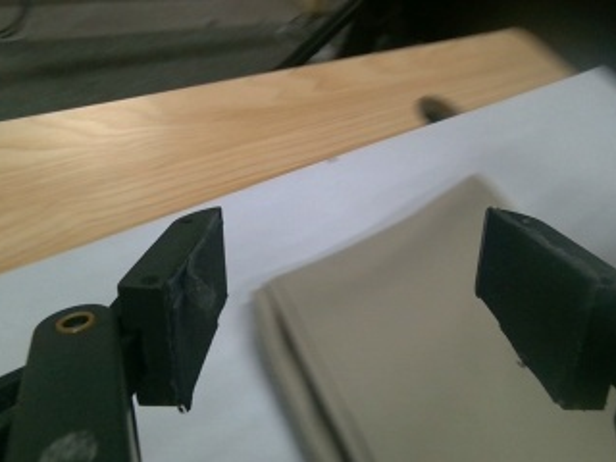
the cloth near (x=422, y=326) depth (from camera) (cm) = 20.1
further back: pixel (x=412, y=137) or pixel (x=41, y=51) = pixel (x=41, y=51)
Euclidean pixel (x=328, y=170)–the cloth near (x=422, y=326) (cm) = 10.4
